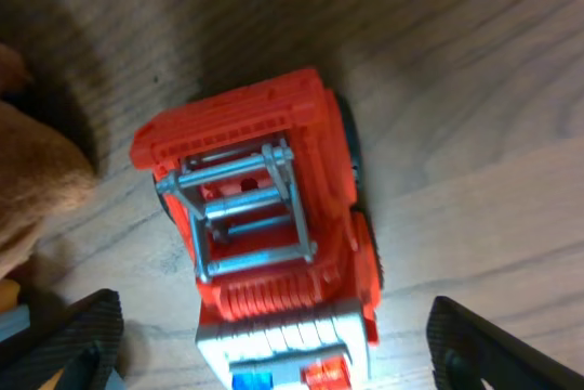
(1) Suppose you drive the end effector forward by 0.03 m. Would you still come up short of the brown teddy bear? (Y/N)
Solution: N.
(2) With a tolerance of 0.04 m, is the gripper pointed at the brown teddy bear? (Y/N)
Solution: N.
